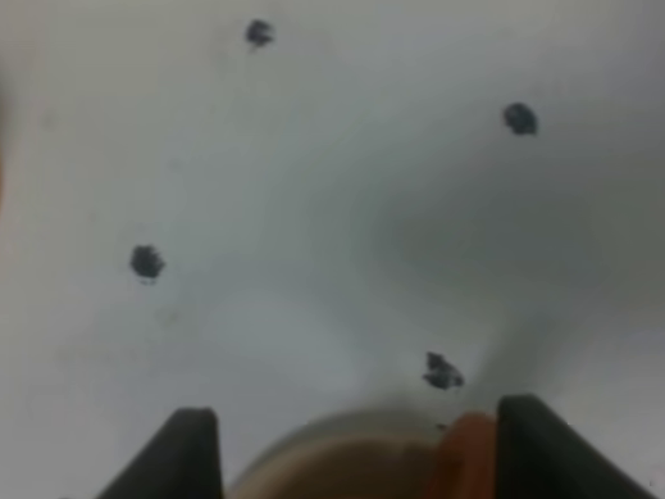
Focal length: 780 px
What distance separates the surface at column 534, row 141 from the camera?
~8.4 inches.
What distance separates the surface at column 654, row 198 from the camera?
~8.3 inches.
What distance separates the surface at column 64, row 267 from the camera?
~8.6 inches.
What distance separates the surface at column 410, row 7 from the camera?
~8.5 inches.
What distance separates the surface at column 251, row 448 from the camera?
~8.3 inches.
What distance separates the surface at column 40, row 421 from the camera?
~8.5 inches.
